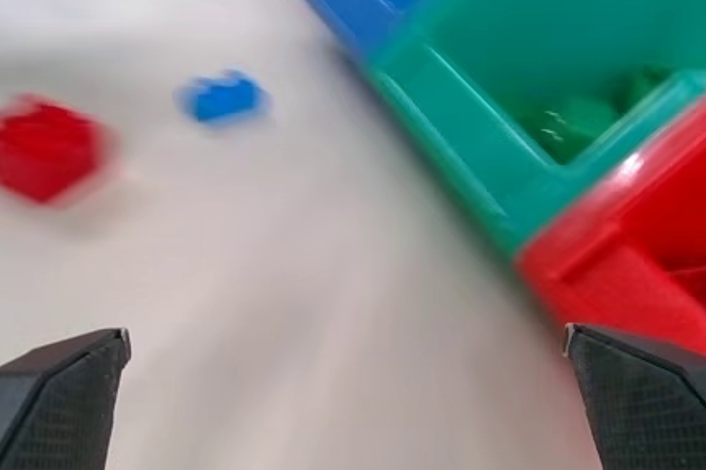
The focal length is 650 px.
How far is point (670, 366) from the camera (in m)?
0.078
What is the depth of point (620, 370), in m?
0.088
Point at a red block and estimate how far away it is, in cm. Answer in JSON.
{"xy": [40, 148], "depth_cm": 21.0}
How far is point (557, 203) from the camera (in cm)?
18.4
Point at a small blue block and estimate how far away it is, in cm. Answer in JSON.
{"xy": [210, 100], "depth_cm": 26.6}
